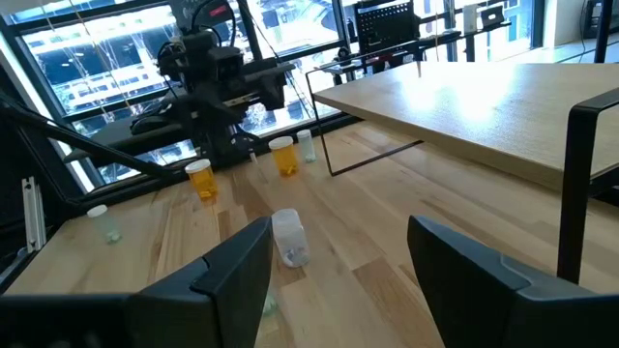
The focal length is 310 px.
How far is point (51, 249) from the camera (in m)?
0.536
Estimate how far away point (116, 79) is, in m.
2.834
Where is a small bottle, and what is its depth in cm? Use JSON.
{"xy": [308, 153], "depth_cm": 62.4}
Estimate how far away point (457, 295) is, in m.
0.077
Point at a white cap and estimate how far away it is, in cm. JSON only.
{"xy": [200, 164], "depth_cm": 56.5}
